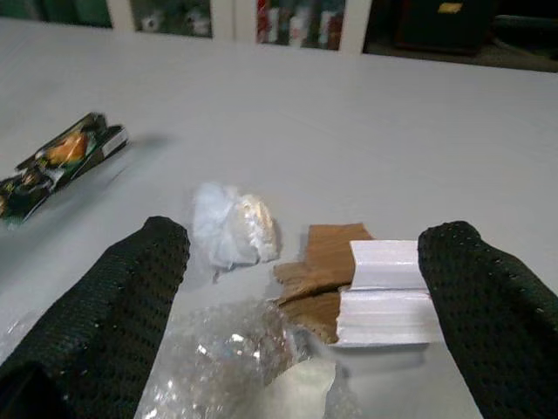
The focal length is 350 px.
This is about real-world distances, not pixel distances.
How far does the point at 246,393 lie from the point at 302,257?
0.098 meters

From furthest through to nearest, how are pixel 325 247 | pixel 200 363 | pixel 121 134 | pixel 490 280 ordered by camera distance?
pixel 121 134, pixel 325 247, pixel 200 363, pixel 490 280

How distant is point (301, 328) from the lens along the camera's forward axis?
0.187 meters

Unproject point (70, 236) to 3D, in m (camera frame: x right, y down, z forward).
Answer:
(-0.142, 0.023, 0.243)

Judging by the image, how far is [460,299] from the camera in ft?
0.269

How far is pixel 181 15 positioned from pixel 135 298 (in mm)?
1172

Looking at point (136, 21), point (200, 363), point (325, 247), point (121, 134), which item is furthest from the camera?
point (136, 21)

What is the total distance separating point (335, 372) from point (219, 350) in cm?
5.8

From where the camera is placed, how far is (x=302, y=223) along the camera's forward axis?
26.4cm

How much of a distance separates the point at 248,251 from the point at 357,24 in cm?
91.4

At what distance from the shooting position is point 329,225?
251mm

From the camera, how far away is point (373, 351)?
183 millimetres

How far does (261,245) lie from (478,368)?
16.7 cm

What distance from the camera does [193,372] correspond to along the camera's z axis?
0.168 m

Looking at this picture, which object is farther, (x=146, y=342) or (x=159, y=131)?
(x=159, y=131)

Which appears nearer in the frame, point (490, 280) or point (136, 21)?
point (490, 280)

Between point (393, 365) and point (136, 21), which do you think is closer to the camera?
point (393, 365)

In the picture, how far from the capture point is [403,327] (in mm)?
176

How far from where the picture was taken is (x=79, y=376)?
5.5 cm

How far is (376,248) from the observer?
193 mm

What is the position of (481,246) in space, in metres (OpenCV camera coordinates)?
(0.048, 0.010, 0.082)

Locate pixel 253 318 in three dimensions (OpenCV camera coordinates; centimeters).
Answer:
(-1.3, 6.3, 19.4)

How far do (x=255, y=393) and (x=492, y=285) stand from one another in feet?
0.406
